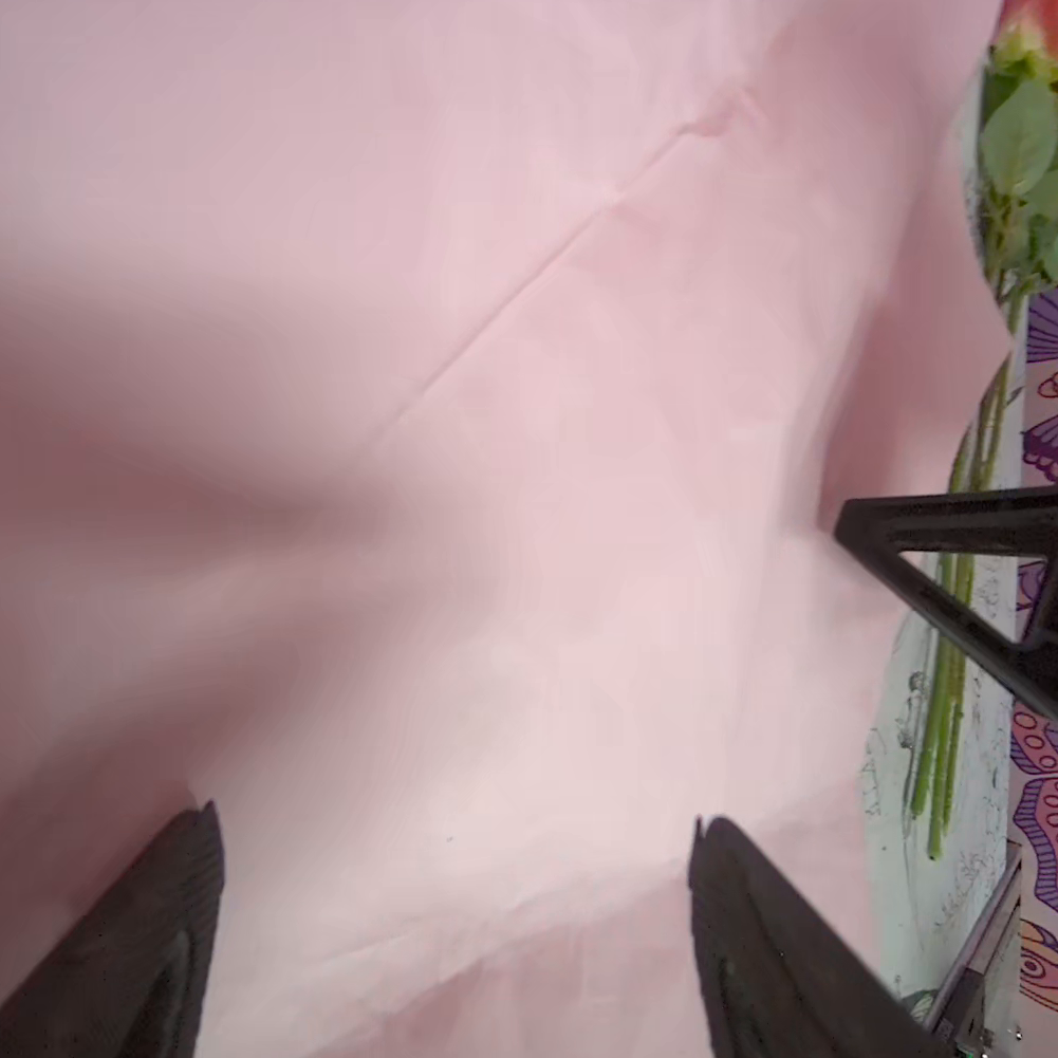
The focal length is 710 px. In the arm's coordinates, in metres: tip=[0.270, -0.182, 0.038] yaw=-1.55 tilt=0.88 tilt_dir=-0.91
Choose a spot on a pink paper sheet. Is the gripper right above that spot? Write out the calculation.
Pink paper sheet: at (191, 279)
Spot straight below the gripper: (319, 793)
Gap right in the picture ≈ -0.023 m
Gap up in the picture ≈ 0.073 m
Picture right, in the arm's axes = (cos(yaw), sin(yaw)) = (cos(-1.55), sin(-1.55)) = (0.021, -1.000)
Picture up, in the arm's axes = (-sin(yaw), cos(yaw)) = (1.000, 0.021)
Move = gap right · picture right + gap up · picture up = -0.023 · (0.021, -1.000) + 0.073 · (1.000, 0.021) = (0.073, 0.025) m
Target = tip + move = (0.270, -0.182) + (0.073, 0.025) = (0.343, -0.157) m
Distance to move = √(0.073² + 0.025²) = 0.077 m
Lined up (within 0.02 m)? 0.077 ≥ 0.02, so no
